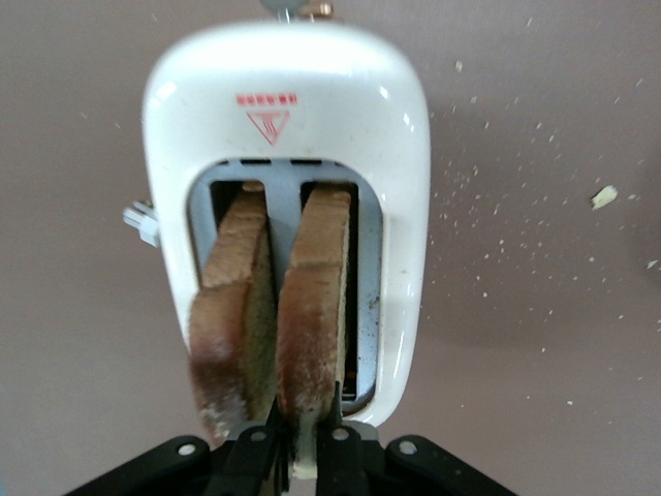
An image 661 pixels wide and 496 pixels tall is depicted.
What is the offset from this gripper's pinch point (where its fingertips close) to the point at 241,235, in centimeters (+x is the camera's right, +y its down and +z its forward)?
(-2.9, -7.0, 0.7)

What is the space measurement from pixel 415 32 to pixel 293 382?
259 mm

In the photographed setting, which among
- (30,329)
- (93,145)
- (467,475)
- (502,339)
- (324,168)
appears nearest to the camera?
(467,475)

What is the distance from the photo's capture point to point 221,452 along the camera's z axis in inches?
4.60

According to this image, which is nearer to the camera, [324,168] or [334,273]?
[334,273]

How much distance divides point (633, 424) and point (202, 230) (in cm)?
48.6

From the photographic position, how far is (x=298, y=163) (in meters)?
0.17

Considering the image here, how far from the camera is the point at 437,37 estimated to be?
0.28 m

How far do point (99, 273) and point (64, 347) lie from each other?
0.401ft

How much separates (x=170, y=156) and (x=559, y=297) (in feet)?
1.14

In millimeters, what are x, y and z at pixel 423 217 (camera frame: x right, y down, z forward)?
(40, -16, 178)

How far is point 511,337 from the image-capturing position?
387 mm

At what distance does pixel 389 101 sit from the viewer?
0.504ft

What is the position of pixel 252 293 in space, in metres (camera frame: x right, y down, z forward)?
(-0.032, 0.016, 0.156)

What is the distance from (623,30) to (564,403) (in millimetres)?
346

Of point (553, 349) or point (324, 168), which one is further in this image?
point (553, 349)

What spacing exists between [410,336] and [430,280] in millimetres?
170

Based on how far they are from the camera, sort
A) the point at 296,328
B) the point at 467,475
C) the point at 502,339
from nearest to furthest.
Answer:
the point at 467,475
the point at 296,328
the point at 502,339

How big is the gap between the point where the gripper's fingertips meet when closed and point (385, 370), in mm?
58

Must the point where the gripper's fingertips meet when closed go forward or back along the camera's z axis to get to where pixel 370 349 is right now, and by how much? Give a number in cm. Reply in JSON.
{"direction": "forward", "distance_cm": 4.2}

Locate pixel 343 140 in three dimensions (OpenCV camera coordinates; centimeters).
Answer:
(0.4, -4.5, 16.0)

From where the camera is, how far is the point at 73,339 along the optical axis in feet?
1.44

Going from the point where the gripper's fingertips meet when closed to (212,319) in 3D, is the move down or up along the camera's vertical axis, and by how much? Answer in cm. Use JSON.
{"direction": "up", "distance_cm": 3.8}

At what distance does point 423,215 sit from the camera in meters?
0.18

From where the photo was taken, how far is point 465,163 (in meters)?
0.32

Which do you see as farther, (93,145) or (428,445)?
(93,145)

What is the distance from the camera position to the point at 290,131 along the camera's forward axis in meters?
0.16
